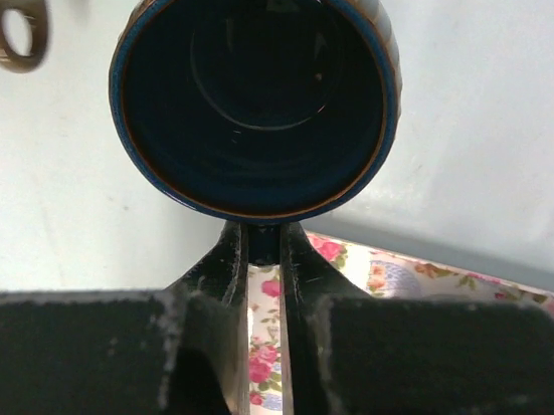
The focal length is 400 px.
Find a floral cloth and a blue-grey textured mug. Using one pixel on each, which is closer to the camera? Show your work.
Floral cloth: pixel (387, 274), depth ≈ 24.2 cm
Blue-grey textured mug: pixel (255, 78), depth ≈ 13.9 cm
Comparison: 13.9 < 24.2
Closer: blue-grey textured mug
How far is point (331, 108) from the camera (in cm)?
13.5
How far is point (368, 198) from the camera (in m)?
0.230
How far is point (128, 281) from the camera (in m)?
0.289
